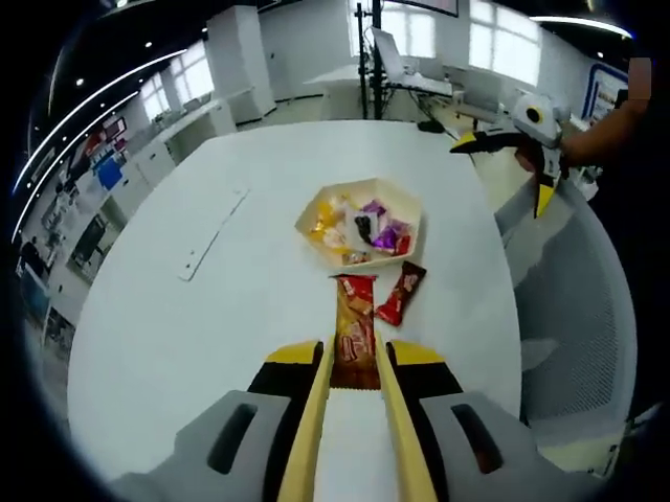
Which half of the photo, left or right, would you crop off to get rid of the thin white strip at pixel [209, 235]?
Left.
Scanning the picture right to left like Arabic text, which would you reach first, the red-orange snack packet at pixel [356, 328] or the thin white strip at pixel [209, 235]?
The red-orange snack packet.
